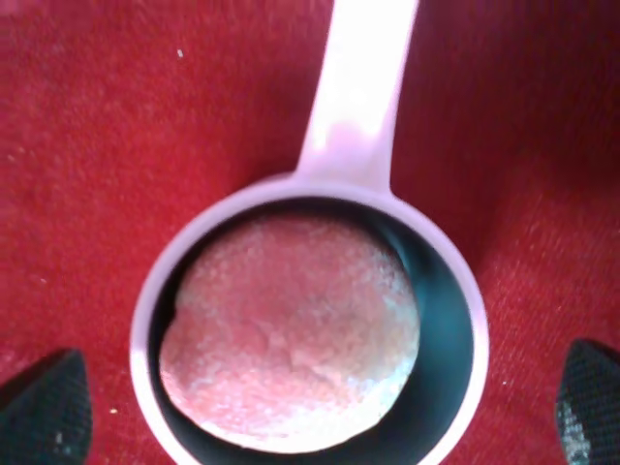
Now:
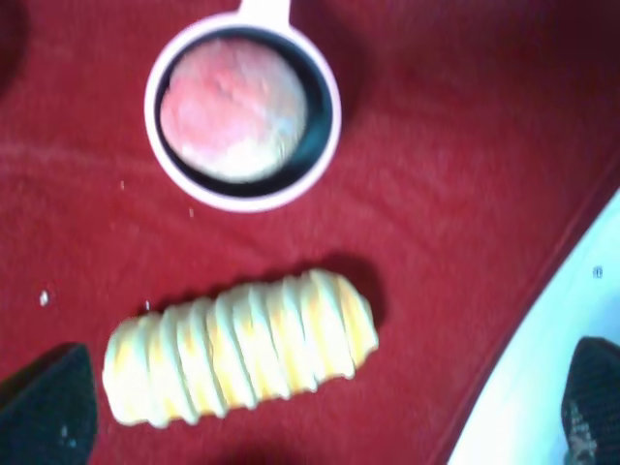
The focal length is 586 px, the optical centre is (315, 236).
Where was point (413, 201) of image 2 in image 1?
hidden
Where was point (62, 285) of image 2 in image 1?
out of view
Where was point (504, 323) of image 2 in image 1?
out of view
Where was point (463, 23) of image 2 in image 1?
out of view
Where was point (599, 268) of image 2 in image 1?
out of view
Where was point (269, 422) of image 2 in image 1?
out of view
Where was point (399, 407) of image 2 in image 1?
out of view
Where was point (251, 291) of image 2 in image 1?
out of view
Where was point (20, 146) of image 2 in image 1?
out of view
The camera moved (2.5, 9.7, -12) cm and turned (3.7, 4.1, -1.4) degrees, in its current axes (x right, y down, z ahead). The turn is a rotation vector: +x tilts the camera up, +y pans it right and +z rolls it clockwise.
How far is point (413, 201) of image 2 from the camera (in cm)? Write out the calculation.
Match in image 1: hidden, so can't triangulate
Estimated depth ≈ 33.8 cm
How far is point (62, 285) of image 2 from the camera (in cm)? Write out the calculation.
Match in image 1: out of view, so can't triangulate
Estimated depth ≈ 32.5 cm
